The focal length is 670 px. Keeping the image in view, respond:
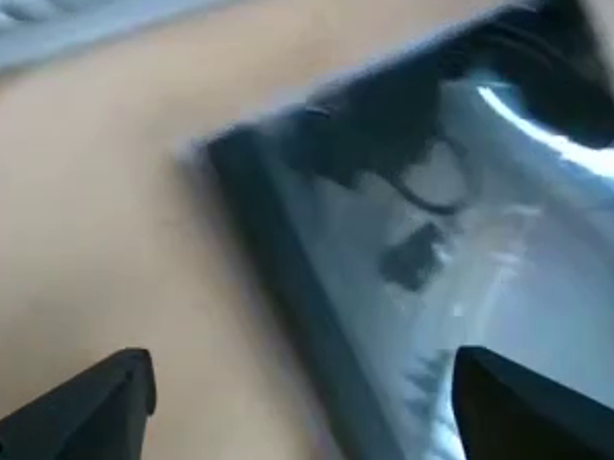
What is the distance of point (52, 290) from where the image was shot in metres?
0.112

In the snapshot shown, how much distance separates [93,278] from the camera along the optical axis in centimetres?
11.7

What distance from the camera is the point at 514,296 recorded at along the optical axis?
0.183 m

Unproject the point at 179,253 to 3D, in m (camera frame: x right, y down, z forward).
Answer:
(-0.025, 0.005, 0.129)

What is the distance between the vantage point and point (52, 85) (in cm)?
11.9

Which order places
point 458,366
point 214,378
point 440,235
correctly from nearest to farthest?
point 458,366, point 214,378, point 440,235

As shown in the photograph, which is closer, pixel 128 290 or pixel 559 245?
pixel 128 290

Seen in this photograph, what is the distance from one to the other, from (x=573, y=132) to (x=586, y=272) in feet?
0.141

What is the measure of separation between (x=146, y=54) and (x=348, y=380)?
8.0 centimetres

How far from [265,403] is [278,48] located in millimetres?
79

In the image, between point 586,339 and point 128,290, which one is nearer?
point 128,290

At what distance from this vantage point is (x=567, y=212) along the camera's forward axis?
0.204m

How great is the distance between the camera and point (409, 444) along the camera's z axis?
152 mm

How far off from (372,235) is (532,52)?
90 millimetres

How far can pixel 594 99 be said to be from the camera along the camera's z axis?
0.732 ft

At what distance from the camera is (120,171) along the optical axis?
0.124m

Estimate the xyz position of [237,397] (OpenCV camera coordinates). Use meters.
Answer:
(-0.014, 0.034, 0.131)

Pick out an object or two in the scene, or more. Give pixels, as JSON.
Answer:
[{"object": "clear case", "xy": [510, 319]}]
